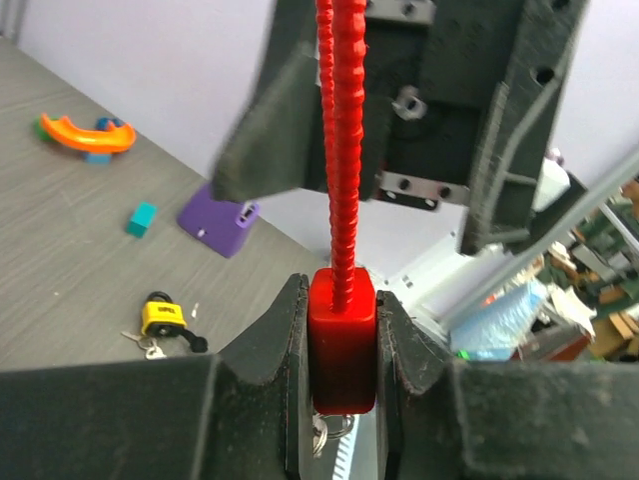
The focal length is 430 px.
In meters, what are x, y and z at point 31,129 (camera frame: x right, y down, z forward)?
(-0.435, -0.167, 0.691)

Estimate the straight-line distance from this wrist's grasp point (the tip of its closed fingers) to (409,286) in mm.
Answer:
431

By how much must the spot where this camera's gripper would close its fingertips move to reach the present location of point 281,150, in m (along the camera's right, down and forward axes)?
(-0.026, -0.056, 0.032)

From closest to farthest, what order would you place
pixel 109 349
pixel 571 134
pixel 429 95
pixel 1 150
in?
pixel 429 95 < pixel 109 349 < pixel 1 150 < pixel 571 134

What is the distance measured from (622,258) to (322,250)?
0.64m

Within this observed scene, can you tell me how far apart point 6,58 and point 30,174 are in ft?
0.94

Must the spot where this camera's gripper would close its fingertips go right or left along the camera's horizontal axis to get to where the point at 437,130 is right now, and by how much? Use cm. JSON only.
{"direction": "right", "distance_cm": 4.6}

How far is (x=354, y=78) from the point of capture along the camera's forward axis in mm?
72

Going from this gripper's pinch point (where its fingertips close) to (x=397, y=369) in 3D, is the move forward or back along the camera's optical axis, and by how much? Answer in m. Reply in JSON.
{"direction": "back", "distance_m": 0.067}

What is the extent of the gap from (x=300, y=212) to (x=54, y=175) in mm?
411

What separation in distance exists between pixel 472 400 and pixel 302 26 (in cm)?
18.3

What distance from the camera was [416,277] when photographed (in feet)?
1.82

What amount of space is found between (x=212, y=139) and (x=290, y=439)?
82.4cm

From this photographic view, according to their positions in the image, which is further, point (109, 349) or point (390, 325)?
point (109, 349)

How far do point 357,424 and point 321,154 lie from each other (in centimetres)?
52.6

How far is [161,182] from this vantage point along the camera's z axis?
0.77 metres

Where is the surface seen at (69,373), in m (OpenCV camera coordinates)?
(-0.020, 0.011, 0.036)

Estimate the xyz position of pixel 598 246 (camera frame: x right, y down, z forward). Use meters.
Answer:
(0.632, 0.015, 0.918)

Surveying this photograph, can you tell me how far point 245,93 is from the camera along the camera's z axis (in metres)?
0.80

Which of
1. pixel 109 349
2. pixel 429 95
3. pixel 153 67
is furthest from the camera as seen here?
pixel 153 67

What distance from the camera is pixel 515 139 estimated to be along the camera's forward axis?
0.14m

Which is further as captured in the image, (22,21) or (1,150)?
(22,21)

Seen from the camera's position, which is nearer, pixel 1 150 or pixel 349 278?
pixel 349 278

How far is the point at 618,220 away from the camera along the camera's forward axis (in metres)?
0.82

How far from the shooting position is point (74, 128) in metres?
0.69

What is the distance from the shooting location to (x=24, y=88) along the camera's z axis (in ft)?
2.44

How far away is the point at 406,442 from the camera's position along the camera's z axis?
0.07 meters
